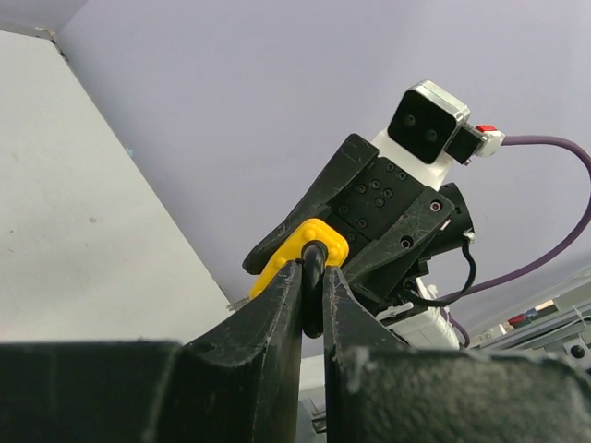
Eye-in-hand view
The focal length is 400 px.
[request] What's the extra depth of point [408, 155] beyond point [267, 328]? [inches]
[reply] Around 7.3 inches.
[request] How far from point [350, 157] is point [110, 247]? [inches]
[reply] Around 22.7 inches.
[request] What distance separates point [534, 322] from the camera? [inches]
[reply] Around 27.1 inches.
